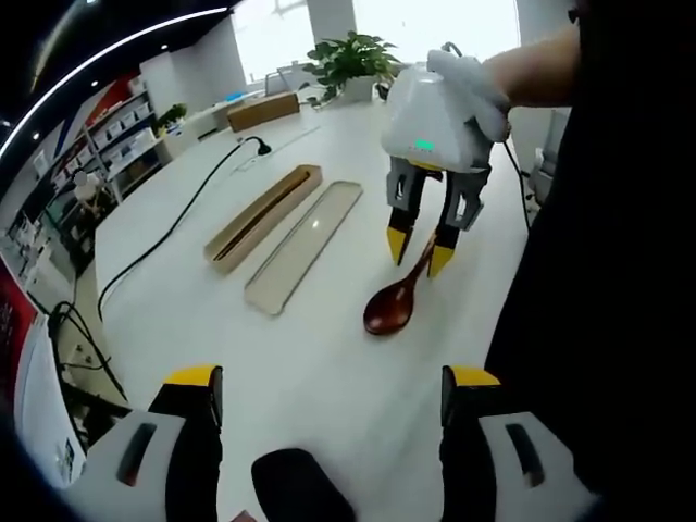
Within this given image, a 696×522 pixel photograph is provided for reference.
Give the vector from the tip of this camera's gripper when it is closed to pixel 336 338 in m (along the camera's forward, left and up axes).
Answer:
(0.083, 0.000, -0.021)

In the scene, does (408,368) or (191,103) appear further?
(191,103)

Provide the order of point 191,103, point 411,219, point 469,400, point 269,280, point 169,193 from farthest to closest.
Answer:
point 191,103 → point 169,193 → point 269,280 → point 411,219 → point 469,400

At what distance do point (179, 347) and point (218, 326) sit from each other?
0.200 feet

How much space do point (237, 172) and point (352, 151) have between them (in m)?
0.272

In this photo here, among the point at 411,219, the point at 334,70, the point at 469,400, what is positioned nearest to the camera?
the point at 469,400

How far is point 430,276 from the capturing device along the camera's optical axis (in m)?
0.230

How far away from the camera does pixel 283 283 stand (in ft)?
0.837

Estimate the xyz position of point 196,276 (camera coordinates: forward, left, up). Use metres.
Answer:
(0.280, 0.201, -0.021)

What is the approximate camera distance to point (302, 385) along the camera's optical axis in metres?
0.181

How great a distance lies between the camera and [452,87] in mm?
85

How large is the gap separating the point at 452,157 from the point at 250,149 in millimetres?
629

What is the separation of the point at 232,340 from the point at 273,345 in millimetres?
49

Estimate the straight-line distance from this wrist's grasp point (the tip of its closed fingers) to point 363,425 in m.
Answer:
0.090

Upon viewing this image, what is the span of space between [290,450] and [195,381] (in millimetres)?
115

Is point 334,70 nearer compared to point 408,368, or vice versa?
point 408,368

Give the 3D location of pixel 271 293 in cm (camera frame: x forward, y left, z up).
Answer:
(24.9, 7.6, -3.5)

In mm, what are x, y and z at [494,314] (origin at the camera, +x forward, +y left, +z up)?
(195, -162, -55)

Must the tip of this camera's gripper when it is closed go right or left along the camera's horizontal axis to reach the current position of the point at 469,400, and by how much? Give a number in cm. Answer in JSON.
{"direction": "right", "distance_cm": 5.4}

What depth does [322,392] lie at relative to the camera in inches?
6.91

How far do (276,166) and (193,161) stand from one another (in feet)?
1.479

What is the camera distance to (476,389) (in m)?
0.073

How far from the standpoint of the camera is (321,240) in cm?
29.2

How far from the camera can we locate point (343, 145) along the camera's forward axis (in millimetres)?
493

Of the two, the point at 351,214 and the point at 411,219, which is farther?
the point at 351,214

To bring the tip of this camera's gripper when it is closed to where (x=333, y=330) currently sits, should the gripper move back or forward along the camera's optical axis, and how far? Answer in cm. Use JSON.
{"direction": "forward", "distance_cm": 8.9}

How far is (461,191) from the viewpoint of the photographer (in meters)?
0.167
